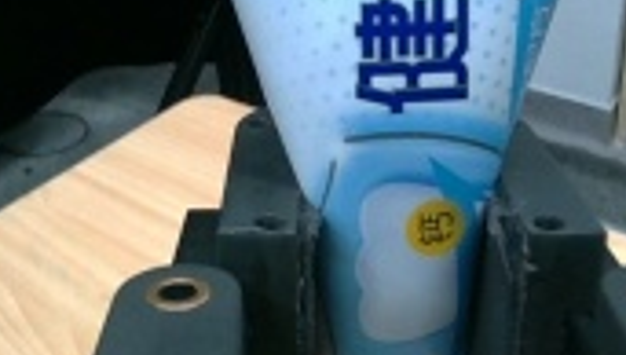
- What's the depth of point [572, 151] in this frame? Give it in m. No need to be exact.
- That's 1.55 metres.
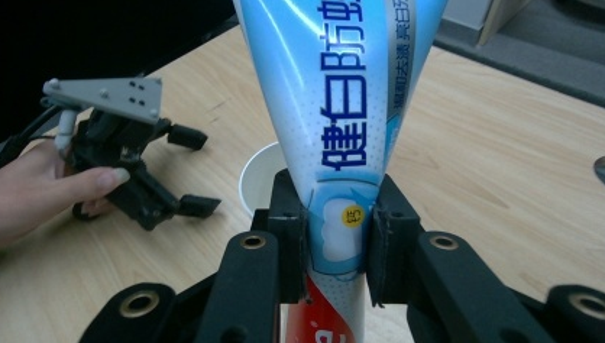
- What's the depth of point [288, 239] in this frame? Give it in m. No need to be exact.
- That's 0.08 metres.
